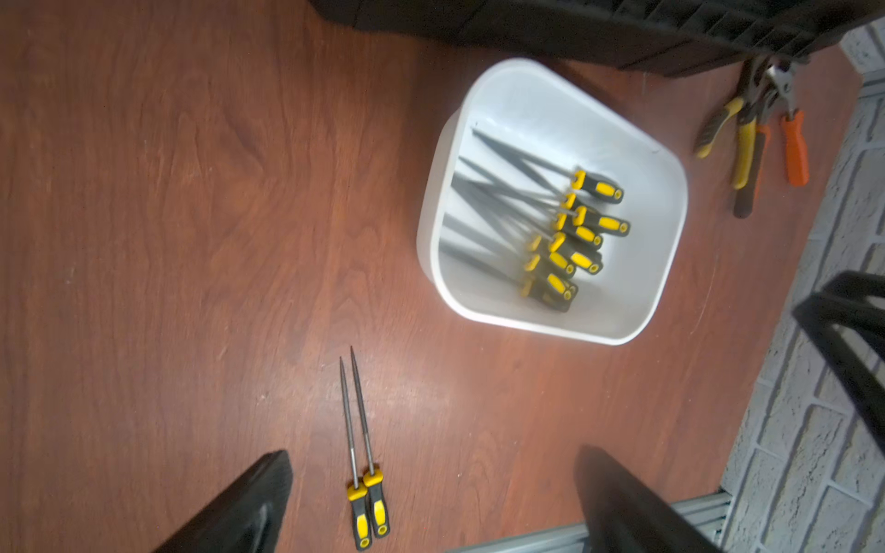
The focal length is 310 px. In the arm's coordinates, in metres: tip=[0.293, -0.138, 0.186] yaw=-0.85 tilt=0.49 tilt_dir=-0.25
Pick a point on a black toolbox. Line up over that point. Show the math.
Black toolbox: pixel (735, 26)
Going straight down, the gripper lands at: (348, 309)
Error right in the picture ≈ 0.249 m
Error up in the picture ≈ 0.185 m
Picture right, in the arm's axes = (cos(yaw), sin(yaw)) = (cos(-0.85), sin(-0.85)) = (0.660, -0.751)
Picture up, in the arm's axes = (-sin(yaw), cos(yaw)) = (0.751, 0.660)
Move = error right * picture right + error up * picture up = 0.249 * (0.660, -0.751) + 0.185 * (0.751, 0.660) = (0.303, -0.065) m
Goal = tip + move = (0.293, -0.138) + (0.303, -0.065) = (0.596, -0.203) m
Length of the move = sqrt(0.303^2 + (-0.065)^2) = 0.310 m
Lined up to begin with (within 0.02 m)? 0.310 >= 0.02, so no
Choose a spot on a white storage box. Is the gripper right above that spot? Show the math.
White storage box: pixel (523, 104)
Going straight down, the gripper lands at: (348, 309)
Error right in the picture ≈ 0.135 m
Error up in the picture ≈ 0.148 m
Picture right, in the arm's axes = (cos(yaw), sin(yaw)) = (cos(-0.85), sin(-0.85)) = (0.660, -0.751)
Picture up, in the arm's axes = (-sin(yaw), cos(yaw)) = (0.751, 0.660)
Move = error right * picture right + error up * picture up = 0.135 * (0.660, -0.751) + 0.148 * (0.751, 0.660) = (0.200, -0.004) m
Goal = tip + move = (0.293, -0.138) + (0.200, -0.004) = (0.493, -0.142) m
Length of the move = sqrt(0.200^2 + (-0.004)^2) = 0.200 m
Lined up (within 0.02 m)? 0.200 >= 0.02, so no
